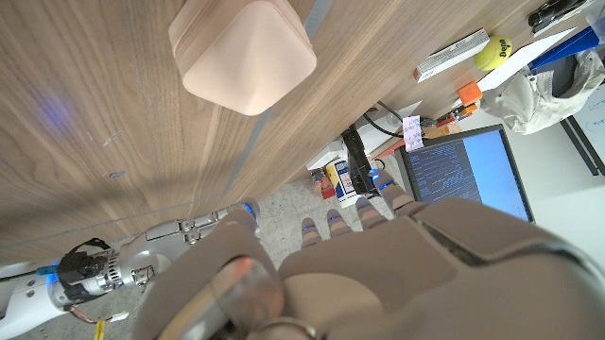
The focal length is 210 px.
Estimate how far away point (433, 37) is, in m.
0.330
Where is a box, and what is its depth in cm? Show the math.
Position in the image: (242, 52)
Edge pixels: (174, 58), (316, 58)
Span in the image = 316 − 174 = 142 px
Real span ≈ 12.1 cm
Distance from the camera = focal length × real span / span in the image = 210 × 12.1 / 142 = 17.9 cm
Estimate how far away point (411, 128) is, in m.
0.531
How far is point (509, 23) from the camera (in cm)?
46.1
